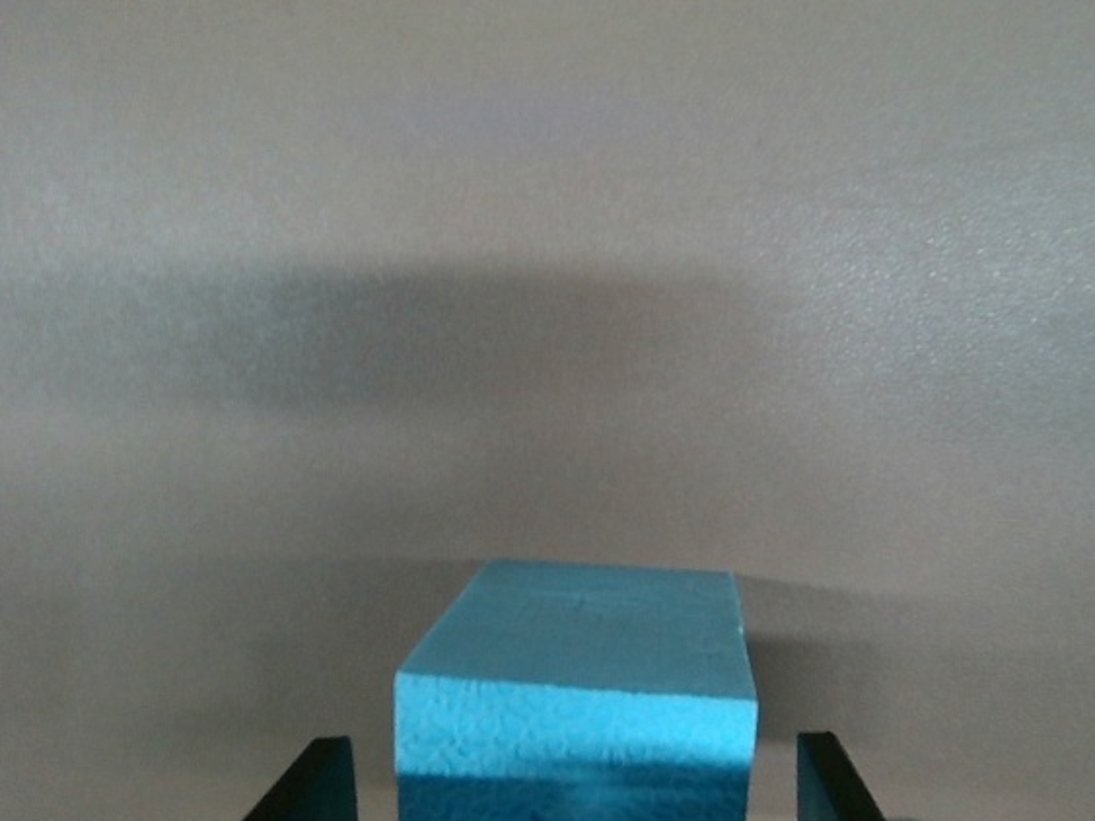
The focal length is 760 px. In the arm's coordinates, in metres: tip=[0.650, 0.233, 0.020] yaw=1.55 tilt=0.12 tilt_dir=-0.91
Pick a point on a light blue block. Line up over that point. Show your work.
Light blue block: pixel (578, 769)
Going straight down, the gripper lands at: (577, 744)
Offset right in the picture ≈ 0.007 m
Offset up in the picture ≈ 0.018 m, after correcting for the viewing angle (in raw pixels, the point is below the landing spot)
Picture right, in the arm's axes = (cos(yaw), sin(yaw)) = (cos(1.55), sin(1.55)) = (0.021, 1.000)
Picture up, in the arm's axes = (-sin(yaw), cos(yaw)) = (-1.000, 0.021)
Move = offset right * picture right + offset up * picture up = 0.007 * (0.021, 1.000) + 0.018 * (-1.000, 0.021) = (-0.018, 0.007) m
New position = tip + move = (0.650, 0.233) + (-0.018, 0.007) = (0.632, 0.240) m
Length of the move = sqrt((-0.018)^2 + 0.007^2) = 0.019 m
Lined up before moving (within 0.02 m)? 0.019 < 0.02, so yes
